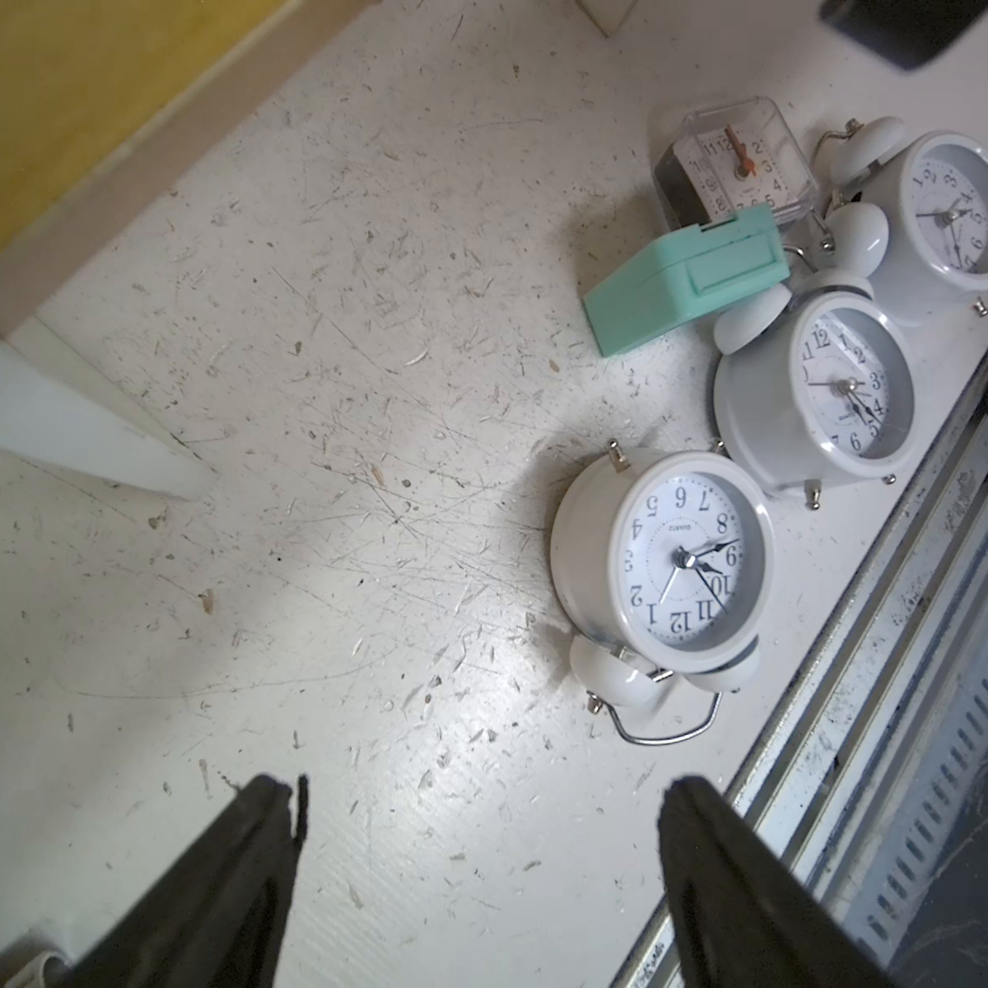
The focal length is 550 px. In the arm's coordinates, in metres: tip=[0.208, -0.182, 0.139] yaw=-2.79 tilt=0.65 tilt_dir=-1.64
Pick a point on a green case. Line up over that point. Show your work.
Green case: pixel (700, 269)
Where the gripper would land: (384, 669)
Error right in the image ≈ 0.107 m
Error up in the image ≈ 0.140 m
Image right, in the arm's axes = (cos(yaw), sin(yaw)) = (cos(-2.79), sin(-2.79)) = (-0.939, -0.344)
Image up, in the arm's axes = (-sin(yaw), cos(yaw)) = (0.344, -0.939)
Move = error right × image right + error up × image up = 0.107 × (-0.939, -0.344) + 0.140 × (0.344, -0.939) = (-0.052, -0.168) m
New position = tip + move = (0.208, -0.182) + (-0.052, -0.168) = (0.156, -0.350) m
Length of the move = √((-0.052)² + (-0.168)²) = 0.176 m
Already lined up (within 0.02 m)? 0.176 ≥ 0.02, so no
